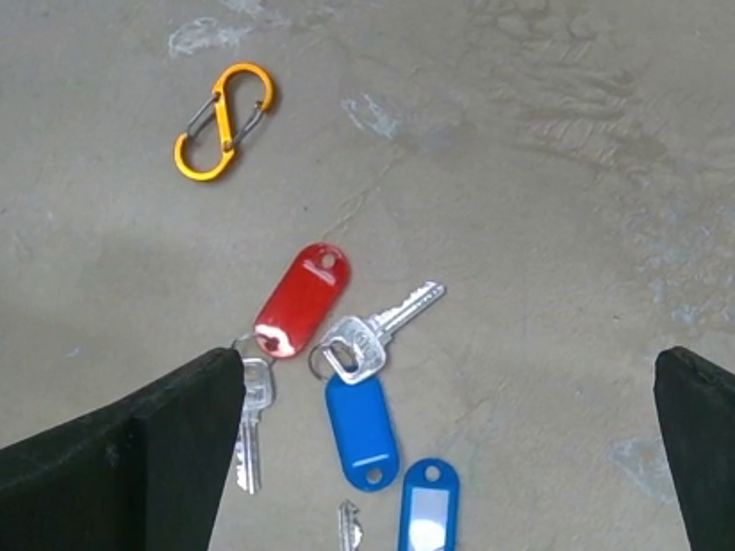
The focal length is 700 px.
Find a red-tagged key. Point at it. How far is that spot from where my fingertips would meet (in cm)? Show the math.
Where the fingertips would meet: pixel (447, 363), depth ≈ 15.0 cm
Red-tagged key: pixel (316, 279), depth ≈ 27.3 cm
Ahead = object depth − fingertip depth = 27.3 − 15.0 = 12.3 cm
Right of the fingertips ≈ -5.2 cm
Down from the fingertips ≈ -2.0 cm
Distance = √(ahead² + right² + down²) = √(12.3² + (-5.2)² + (-2.0)²) = 13.5 cm
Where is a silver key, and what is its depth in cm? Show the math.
Pixel: (248, 475)
Edge pixels: (248, 493), (260, 359)
Size in the image = √((260 − 248)² + (493 − 359)²) = 135 px
True size ≈ 5.3 cm
Distance from the camera = focal length × true size ÷ size in the image = 700 × 5.3 ÷ 135 = 27.5 cm
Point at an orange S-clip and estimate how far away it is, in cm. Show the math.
Pixel: (216, 109)
Edge pixels: (188, 175), (261, 68)
Size in the image = √((261 − 188)² + (175 − 68)²) = 130 px
True size ≈ 5.1 cm
Distance from the camera = focal length × true size ÷ size in the image = 700 × 5.1 ÷ 130 = 27.5 cm
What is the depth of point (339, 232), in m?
0.277
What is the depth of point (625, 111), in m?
0.276
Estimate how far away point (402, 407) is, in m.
0.276
